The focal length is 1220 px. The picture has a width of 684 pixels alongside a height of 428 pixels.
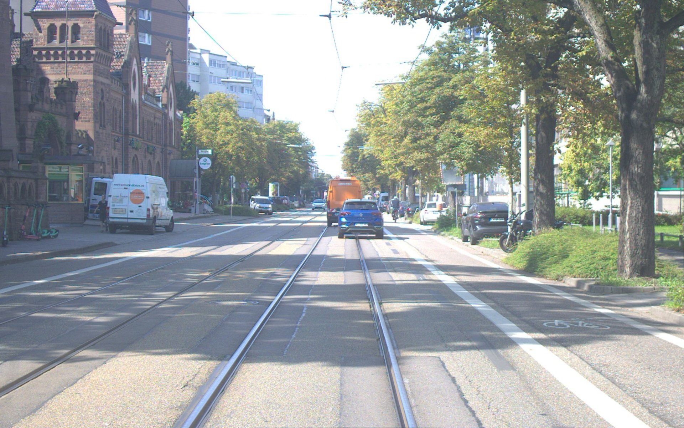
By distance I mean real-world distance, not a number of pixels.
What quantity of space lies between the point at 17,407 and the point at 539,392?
4.07 m

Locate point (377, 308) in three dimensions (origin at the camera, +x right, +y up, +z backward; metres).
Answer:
(0.52, -1.35, -16.85)

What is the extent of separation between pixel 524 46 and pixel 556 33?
88 centimetres

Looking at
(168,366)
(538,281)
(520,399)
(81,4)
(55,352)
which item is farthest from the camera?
(81,4)

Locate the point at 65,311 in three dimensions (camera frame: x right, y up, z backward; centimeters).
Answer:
(-358, -132, -1597)

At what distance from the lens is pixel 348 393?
952 cm

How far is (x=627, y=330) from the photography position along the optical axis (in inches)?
572

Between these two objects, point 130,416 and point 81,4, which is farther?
point 81,4

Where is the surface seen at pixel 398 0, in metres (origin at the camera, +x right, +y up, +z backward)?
(1.47, 5.23, -30.70)

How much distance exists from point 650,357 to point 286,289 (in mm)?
9367

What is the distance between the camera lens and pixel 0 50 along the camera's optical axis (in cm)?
5172

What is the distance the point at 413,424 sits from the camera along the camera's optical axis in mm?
8416

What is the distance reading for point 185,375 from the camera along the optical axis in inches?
410

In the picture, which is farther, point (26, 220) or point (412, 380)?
point (26, 220)

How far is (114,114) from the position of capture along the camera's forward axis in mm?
72725

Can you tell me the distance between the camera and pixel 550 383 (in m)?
10.2

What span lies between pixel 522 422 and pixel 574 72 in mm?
23954

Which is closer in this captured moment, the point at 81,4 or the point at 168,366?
the point at 168,366

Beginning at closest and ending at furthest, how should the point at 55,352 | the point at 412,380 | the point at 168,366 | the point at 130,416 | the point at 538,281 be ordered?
the point at 130,416 → the point at 412,380 → the point at 168,366 → the point at 55,352 → the point at 538,281

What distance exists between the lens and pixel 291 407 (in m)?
8.77

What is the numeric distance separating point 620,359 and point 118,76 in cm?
6467

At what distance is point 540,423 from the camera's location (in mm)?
8273

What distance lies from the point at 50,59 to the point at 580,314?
5932 cm
